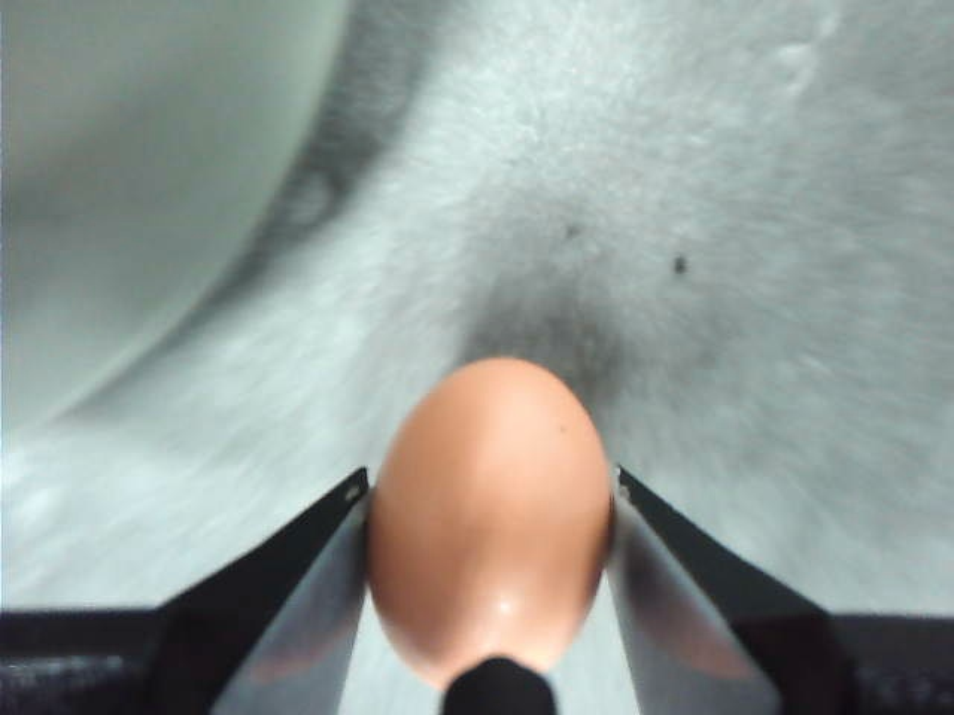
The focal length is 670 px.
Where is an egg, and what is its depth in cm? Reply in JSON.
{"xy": [492, 507], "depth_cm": 9.9}
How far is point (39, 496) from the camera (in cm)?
16.8
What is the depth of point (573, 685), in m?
0.16
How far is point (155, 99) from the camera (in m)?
0.15
